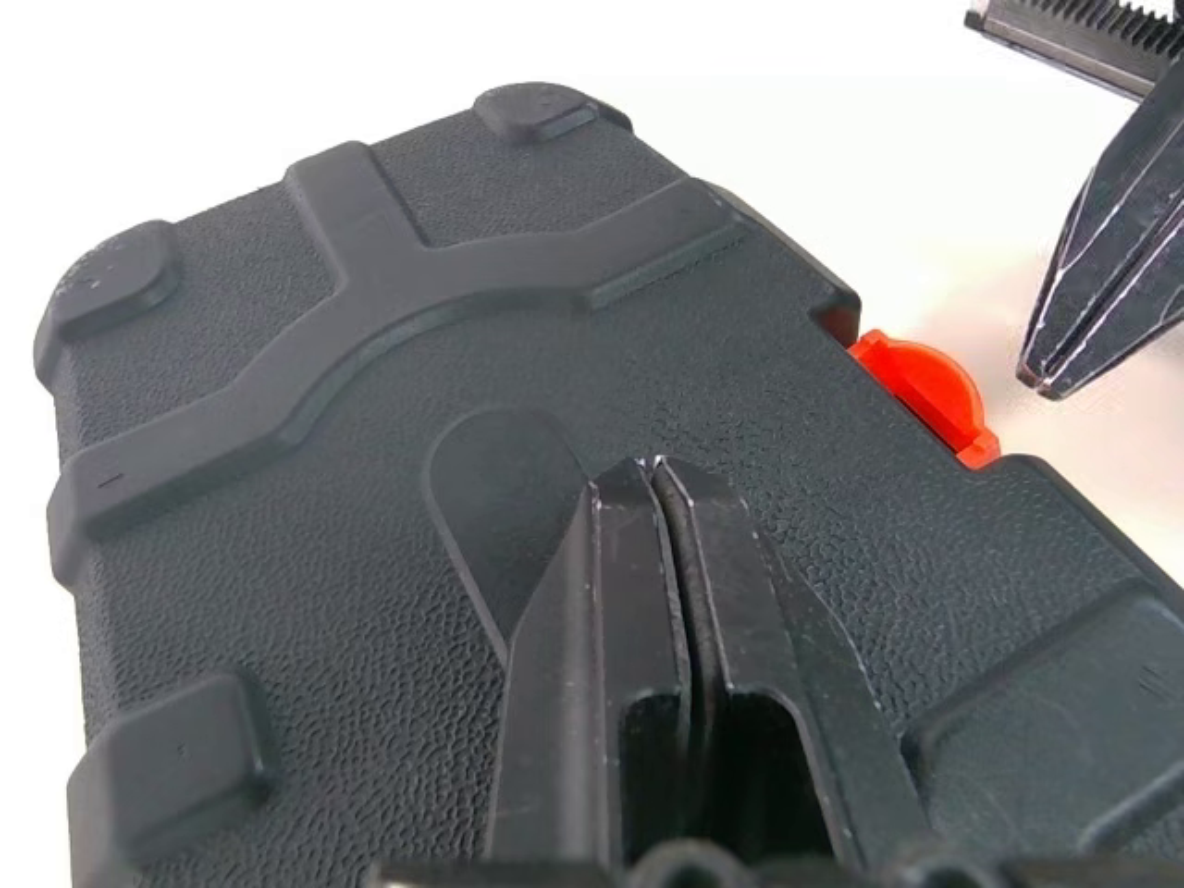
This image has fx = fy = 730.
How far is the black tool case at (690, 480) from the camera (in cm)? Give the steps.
Actual size: about 16.3 cm
Opposite edges: (55, 493), (1056, 474)
Size in the image = sqrt((1056 - 55)^2 + (493 - 474)^2) = 1001 px
Depth = focal length * actual size / size in the image = 730 * 16.3 / 1001 = 11.9 cm
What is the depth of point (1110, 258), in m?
0.112
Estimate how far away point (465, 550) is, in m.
0.108
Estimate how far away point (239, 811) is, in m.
0.092
